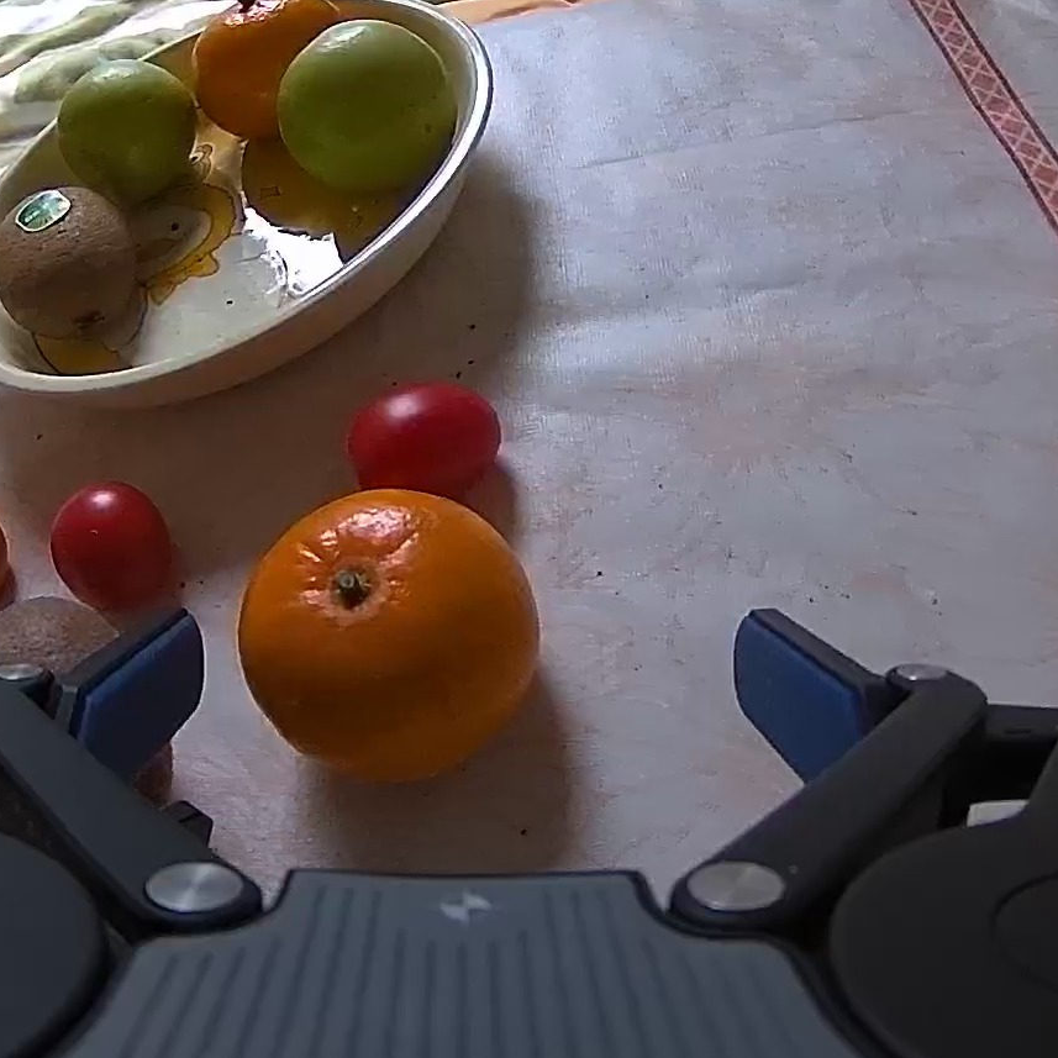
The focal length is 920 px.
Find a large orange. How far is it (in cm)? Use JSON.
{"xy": [388, 631], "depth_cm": 15.9}
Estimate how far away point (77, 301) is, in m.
0.268
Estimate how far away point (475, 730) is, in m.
0.165
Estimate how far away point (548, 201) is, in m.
0.281
